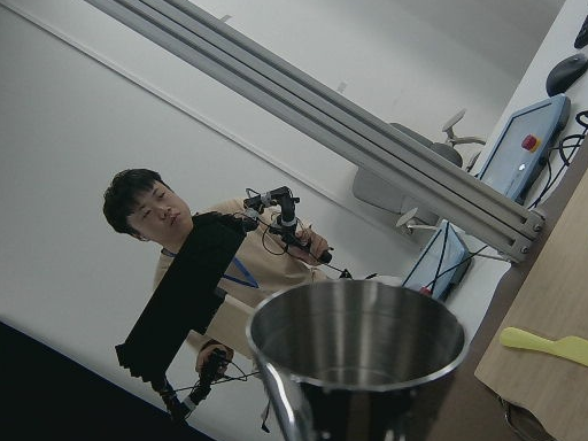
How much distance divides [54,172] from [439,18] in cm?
202.5

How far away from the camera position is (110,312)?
8.264 ft

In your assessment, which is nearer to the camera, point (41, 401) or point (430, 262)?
point (430, 262)

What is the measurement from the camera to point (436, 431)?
2.132 feet

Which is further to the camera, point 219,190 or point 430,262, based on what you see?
point 219,190

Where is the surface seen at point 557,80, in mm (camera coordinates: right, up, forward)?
(555, 294, 1109)

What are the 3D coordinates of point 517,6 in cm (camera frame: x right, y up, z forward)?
(108.3, 104.0, 255.5)

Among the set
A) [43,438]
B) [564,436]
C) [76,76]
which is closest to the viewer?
[564,436]

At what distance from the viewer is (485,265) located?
3.331 feet

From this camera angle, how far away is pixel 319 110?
0.65m

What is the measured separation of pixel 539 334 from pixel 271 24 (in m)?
2.38

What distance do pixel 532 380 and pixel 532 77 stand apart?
3.438 feet

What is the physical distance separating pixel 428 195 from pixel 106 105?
2219mm

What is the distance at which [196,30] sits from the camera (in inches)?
25.14

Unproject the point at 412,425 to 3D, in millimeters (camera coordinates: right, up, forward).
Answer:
(41, -71, 184)

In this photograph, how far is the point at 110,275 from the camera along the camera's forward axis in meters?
2.53

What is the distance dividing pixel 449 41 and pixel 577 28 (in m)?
1.54

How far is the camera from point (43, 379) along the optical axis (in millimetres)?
2407

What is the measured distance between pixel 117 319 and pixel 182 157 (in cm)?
81.7

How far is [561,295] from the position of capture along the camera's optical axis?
1.755ft

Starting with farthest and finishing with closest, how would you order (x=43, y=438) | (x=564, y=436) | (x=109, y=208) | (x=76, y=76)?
(x=76, y=76) > (x=43, y=438) > (x=109, y=208) > (x=564, y=436)

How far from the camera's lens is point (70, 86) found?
253.2cm
